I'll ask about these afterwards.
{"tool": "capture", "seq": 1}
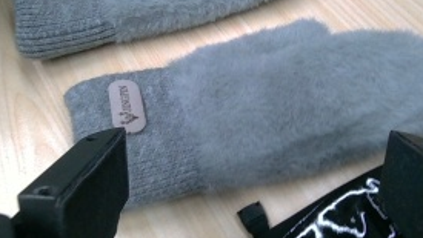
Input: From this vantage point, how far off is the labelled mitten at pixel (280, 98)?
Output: 17.6 centimetres.
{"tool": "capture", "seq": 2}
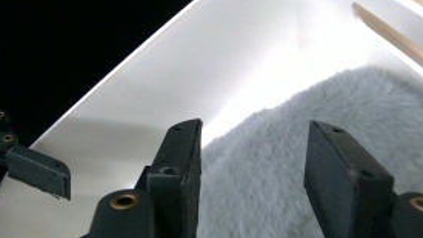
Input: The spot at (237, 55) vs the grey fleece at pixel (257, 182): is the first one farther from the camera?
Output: Yes.
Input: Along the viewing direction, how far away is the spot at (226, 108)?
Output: 28.7 centimetres.
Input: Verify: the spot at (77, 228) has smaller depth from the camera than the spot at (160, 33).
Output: No.
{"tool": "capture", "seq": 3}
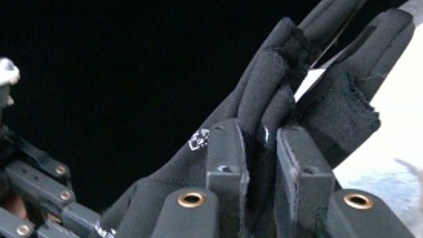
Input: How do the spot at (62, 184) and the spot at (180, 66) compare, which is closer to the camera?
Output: The spot at (62, 184).
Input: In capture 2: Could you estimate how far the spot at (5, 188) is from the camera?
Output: 24.8 centimetres.
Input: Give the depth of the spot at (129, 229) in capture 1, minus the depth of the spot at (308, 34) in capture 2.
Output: -6.4 centimetres.
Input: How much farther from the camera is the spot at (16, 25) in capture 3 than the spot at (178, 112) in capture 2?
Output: 52.7 centimetres.
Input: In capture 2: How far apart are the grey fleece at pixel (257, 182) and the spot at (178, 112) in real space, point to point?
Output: 11.9 centimetres.
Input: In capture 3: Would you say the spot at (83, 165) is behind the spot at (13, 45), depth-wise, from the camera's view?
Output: Yes.
